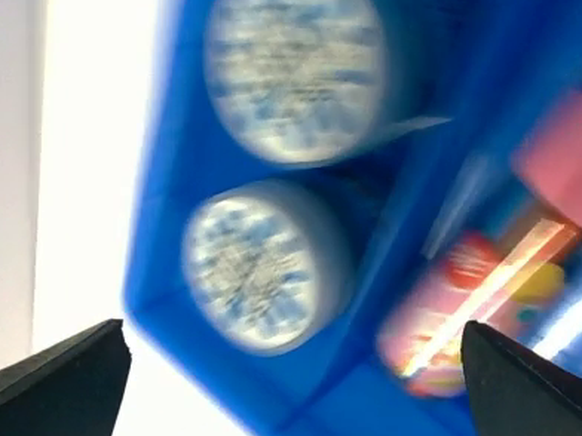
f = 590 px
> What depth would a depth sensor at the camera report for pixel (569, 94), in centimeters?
19.9 centimetres
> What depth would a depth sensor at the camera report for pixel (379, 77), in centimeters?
16.6 centimetres
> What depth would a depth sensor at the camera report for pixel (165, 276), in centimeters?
25.1 centimetres
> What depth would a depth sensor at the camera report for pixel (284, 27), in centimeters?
18.0 centimetres
